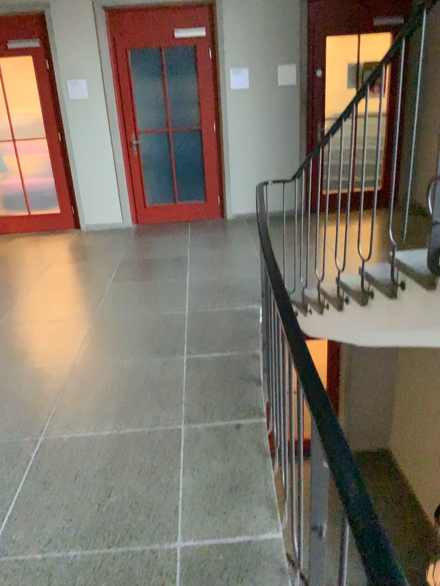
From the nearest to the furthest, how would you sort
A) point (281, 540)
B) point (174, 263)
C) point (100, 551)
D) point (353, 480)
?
point (353, 480) < point (281, 540) < point (100, 551) < point (174, 263)

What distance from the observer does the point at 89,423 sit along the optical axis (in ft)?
8.13

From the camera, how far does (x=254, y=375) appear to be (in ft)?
9.23

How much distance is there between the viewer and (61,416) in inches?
100

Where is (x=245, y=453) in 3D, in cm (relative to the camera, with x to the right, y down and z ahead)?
(12, 76, 221)

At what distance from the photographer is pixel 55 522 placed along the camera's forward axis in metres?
1.90

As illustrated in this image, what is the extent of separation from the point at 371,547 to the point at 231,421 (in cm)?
175

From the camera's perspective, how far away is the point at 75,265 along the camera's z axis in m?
4.86

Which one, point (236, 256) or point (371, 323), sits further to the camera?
point (236, 256)

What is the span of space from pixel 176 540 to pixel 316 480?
35.4 inches

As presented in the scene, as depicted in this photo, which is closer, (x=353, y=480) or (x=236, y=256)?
(x=353, y=480)

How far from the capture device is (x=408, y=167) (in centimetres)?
190

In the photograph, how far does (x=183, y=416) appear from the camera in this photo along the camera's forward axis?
98.1 inches

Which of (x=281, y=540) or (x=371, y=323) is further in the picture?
(x=371, y=323)

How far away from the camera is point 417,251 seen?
2.00 meters

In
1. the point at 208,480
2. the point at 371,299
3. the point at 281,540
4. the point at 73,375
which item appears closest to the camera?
the point at 281,540

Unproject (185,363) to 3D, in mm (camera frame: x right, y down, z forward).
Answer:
(-205, 476, 2994)

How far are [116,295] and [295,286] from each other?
5.04 feet

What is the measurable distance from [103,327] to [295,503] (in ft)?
7.86

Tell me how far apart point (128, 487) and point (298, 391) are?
111 cm

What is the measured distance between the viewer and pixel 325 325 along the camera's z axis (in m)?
2.84

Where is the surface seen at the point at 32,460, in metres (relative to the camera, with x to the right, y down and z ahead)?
(-0.86, 0.80, 2.24)

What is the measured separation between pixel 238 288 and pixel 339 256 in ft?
3.71
